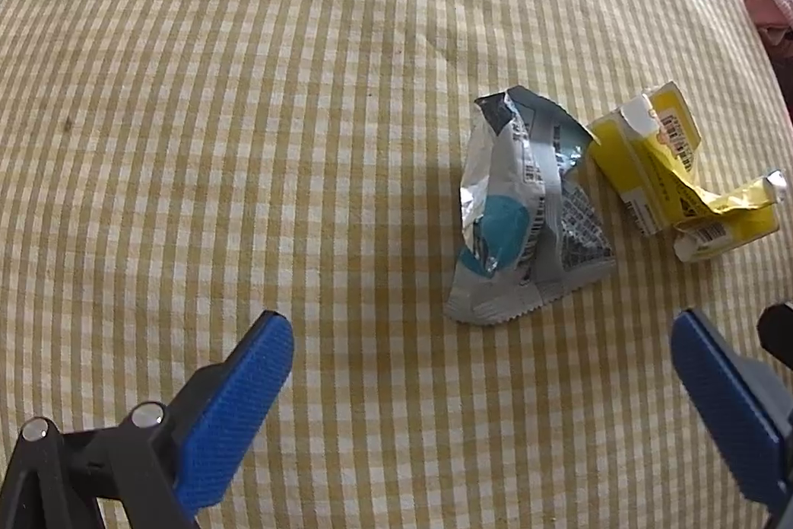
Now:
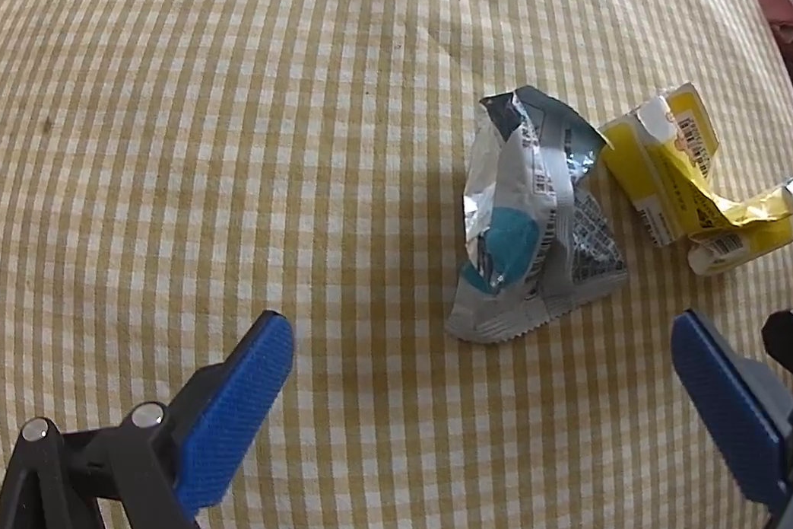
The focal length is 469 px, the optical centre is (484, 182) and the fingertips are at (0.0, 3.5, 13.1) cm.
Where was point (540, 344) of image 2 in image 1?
[533, 327]
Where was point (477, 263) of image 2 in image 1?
[472, 248]
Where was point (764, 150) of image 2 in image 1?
[750, 147]
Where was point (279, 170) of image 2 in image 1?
[289, 166]
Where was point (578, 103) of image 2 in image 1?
[567, 102]
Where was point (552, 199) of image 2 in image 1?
[540, 188]
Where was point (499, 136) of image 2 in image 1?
[492, 132]
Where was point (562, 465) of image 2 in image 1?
[557, 443]
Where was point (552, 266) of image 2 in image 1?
[543, 252]
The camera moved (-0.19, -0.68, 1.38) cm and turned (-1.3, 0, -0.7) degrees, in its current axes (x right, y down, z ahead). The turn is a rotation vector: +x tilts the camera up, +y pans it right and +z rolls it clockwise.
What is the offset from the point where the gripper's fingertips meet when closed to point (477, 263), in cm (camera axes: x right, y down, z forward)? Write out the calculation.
Same point in image 1: (472, 248)
Lens distortion: small
Without the rotation = (472, 248) rotated by (1.3, 0, 0.7) degrees = (471, 237)
Parallax in y = 237 - 263 = -26 px
Pixels from centre = 237 - 182 = 55 px
Depth = (focal length * move down - pixels from centre * move ahead) / parallax = (469 * (-0.68) - 55 * 1.38) / (-26) = (-318.92 - 75.9) / (-26) = -394.82 / (-26) = 15.2 cm
Right of the camera = (x - centre x) * depth / focal length = (477 - 484) * 15.2 / 469 = -0.2 cm
Down from the camera = (y - centre y) * depth / focal length = (263 - 182) * 15.2 / 469 = 2.6 cm
From the fingertips = (right, down, depth) - fingertips = (-0.2, 2.6, 15.2) - (0.0, 3.5, 13.1) = (-0.2, -0.9, 2.1) cm
Between the fingers? no
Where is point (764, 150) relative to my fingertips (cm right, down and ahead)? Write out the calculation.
Same point in image 1: (750, 147)
Lens distortion: too large to triangulate
Depth ~ 26.1 cm
Right of the camera ~ 17.9 cm
Down from the camera ~ -2.0 cm
From the fingertips = (right, down, depth) - fingertips = (17.9, -2.0, 26.1) - (0.0, 3.5, 13.1) = (17.9, -5.5, 13.0) cm
Between the fingers? no
